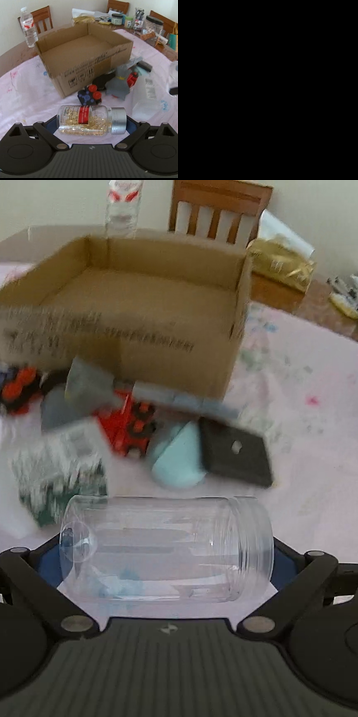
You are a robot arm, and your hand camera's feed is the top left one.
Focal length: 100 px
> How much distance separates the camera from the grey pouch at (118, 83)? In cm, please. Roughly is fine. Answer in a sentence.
It's about 22 cm away.
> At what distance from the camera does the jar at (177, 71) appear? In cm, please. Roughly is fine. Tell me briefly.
Roughly 15 cm from the viewpoint.
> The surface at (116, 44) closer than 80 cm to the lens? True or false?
true
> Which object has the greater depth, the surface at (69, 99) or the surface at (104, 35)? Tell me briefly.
the surface at (104, 35)
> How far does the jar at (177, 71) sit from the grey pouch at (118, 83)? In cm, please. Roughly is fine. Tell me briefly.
Around 14 cm, point to point.
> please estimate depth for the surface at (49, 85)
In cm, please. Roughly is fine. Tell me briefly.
Roughly 28 cm from the viewpoint.
